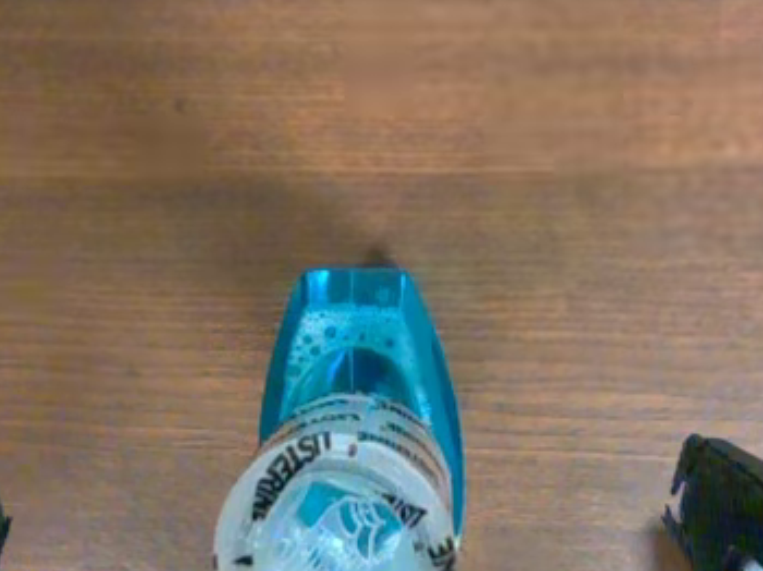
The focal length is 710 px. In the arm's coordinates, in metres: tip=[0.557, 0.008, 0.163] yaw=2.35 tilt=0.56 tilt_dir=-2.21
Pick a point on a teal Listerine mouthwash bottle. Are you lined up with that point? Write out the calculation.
Teal Listerine mouthwash bottle: at (336, 537)
Going straight down, the gripper lands at: (338, 480)
Offset right in the picture ≈ 0.001 m
Offset up in the picture ≈ -0.006 m
Picture right, in the arm's axes = (cos(yaw), sin(yaw)) = (cos(2.35), sin(2.35)) = (-0.703, 0.711)
Picture up, in the arm's axes = (-sin(yaw), cos(yaw)) = (-0.711, -0.703)
Move = offset right × picture right + offset up × picture up = 0.001 × (-0.703, 0.711) + (-0.006) × (-0.711, -0.703) = (0.004, 0.005) m
New position = tip + move = (0.557, 0.008) + (0.004, 0.005) = (0.561, 0.013) m
Distance to move = √(0.004² + 0.005²) = 0.006 m
Lined up (within 0.02 m)? 0.006 < 0.02, so yes
